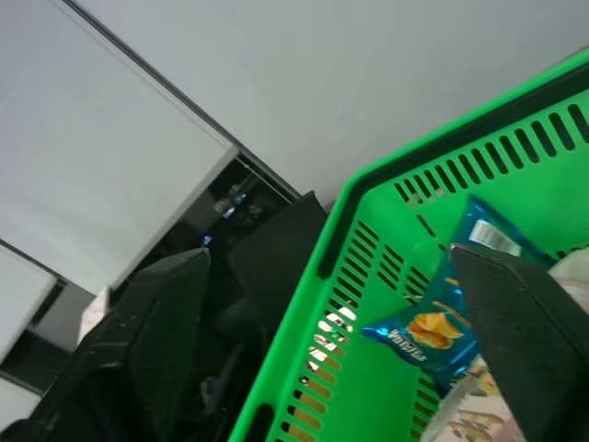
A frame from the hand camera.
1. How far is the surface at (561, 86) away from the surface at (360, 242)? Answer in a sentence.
The actual distance between the surface at (561, 86) and the surface at (360, 242) is close to 20.2 cm.
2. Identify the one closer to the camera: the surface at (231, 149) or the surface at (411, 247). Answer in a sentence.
Looking at the surface at (231, 149) and the surface at (411, 247), the camera sits closer to the surface at (411, 247).
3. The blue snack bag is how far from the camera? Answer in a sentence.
From the lens, the blue snack bag is about 29.2 cm away.
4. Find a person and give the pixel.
There isn't a person in this view.
